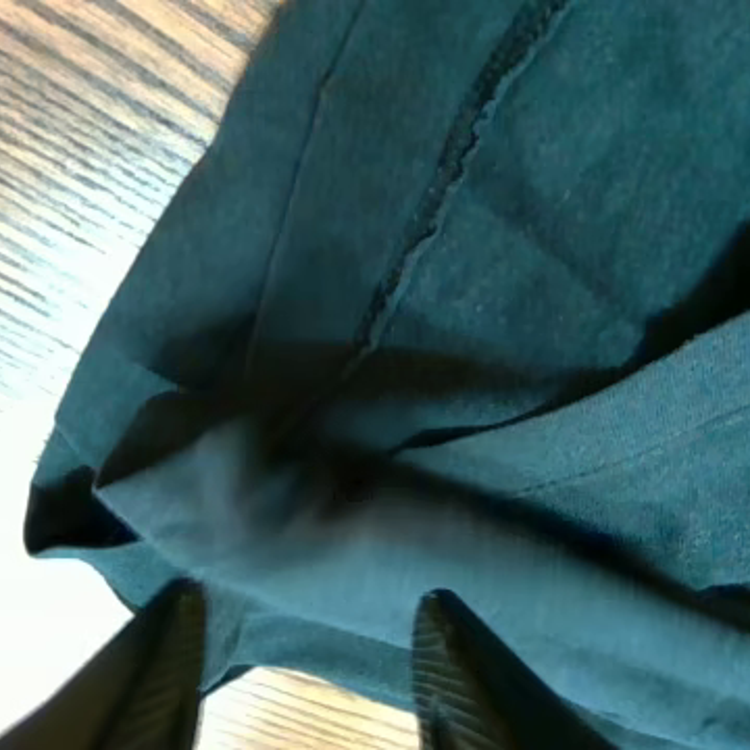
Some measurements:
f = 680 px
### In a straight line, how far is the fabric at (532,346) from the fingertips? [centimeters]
6.8 cm

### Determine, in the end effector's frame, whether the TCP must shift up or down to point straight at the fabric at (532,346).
up

